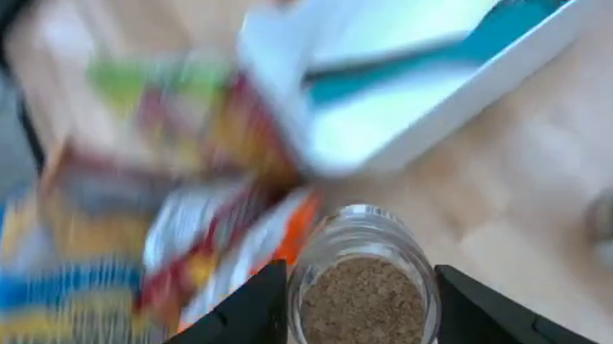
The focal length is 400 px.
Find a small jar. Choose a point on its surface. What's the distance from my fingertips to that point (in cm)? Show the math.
Where the fingertips would meet: at (363, 279), depth ≈ 10.9 cm
Small jar: at (363, 231), depth ≈ 9.8 cm
Ahead = object depth - fingertip depth = 9.8 - 10.9 = -1.1 cm
Right of the fingertips ≈ -0.1 cm
Down from the fingertips ≈ -1.4 cm
Total distance = √(ahead² + right² + down²) = √((-1.1)² + (-0.1)² + (-1.4)²) = 1.8 cm
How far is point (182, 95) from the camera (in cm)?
23.4
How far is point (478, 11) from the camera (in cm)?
28.2
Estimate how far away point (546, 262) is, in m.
0.26
